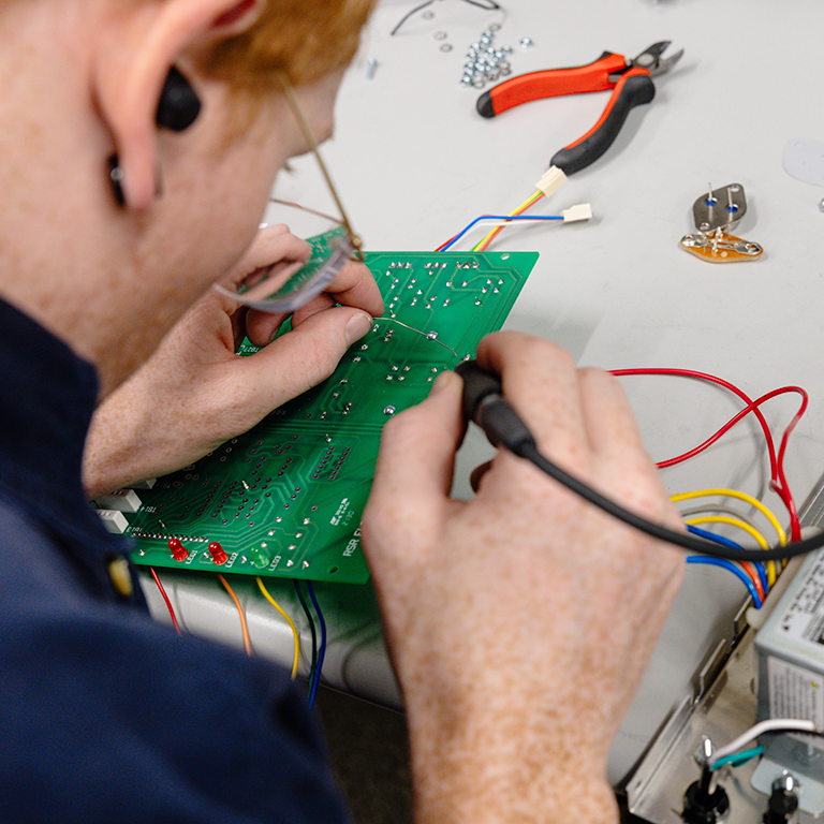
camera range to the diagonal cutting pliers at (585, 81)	682 millimetres
